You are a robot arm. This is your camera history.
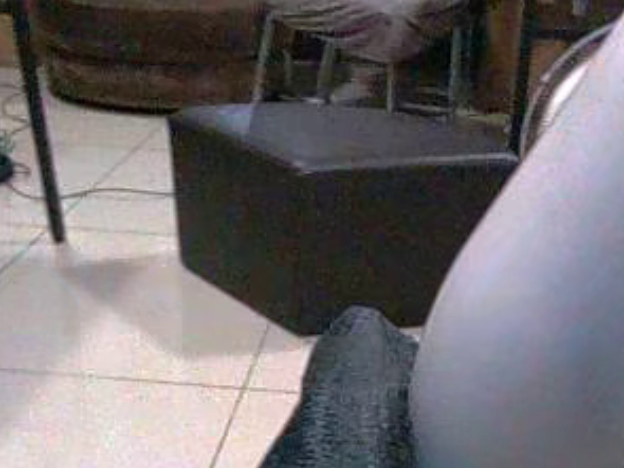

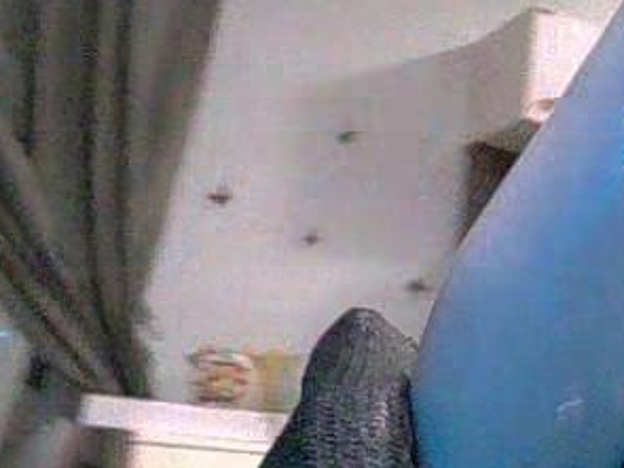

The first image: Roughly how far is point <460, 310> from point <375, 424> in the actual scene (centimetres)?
roughly 1.2cm
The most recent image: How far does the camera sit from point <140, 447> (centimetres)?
109.1cm, roughly.
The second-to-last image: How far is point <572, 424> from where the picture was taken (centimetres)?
Estimated at 6.2cm.
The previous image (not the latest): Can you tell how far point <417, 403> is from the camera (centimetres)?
About 7.1cm.
